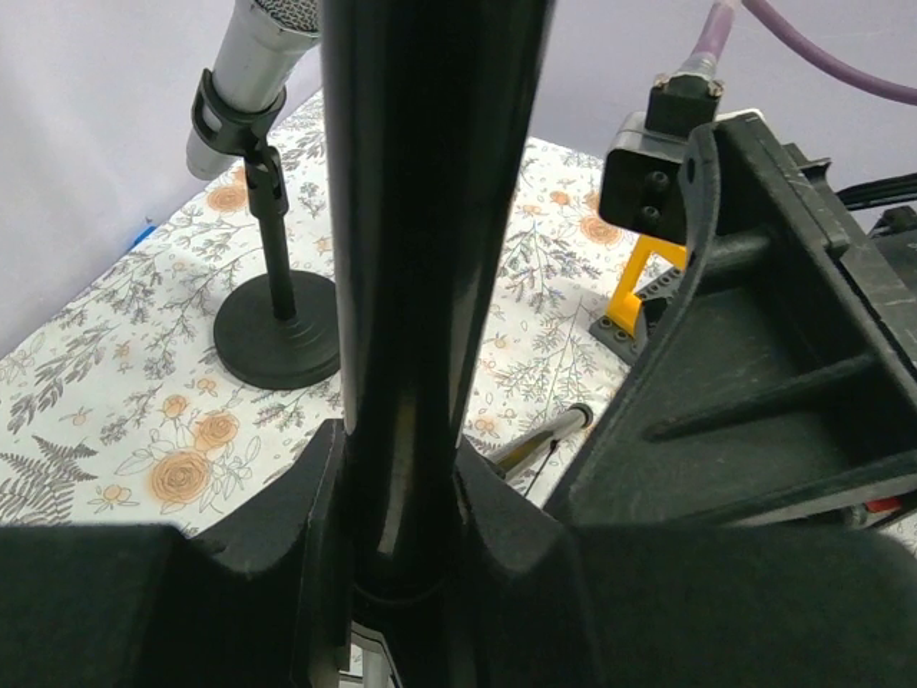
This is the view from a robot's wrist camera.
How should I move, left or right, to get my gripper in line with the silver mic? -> left
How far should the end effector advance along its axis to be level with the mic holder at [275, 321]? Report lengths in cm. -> roughly 23.9 cm
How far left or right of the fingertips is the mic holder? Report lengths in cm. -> left 9.9 cm
